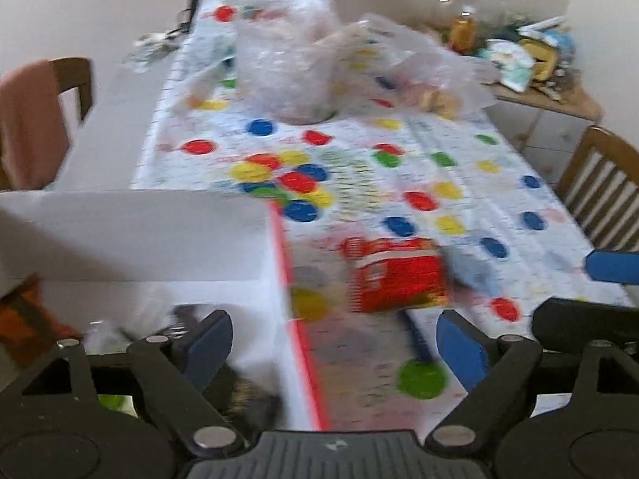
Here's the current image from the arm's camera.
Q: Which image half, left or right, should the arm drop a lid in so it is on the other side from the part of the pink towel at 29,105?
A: right
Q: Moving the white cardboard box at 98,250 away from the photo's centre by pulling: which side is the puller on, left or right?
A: left
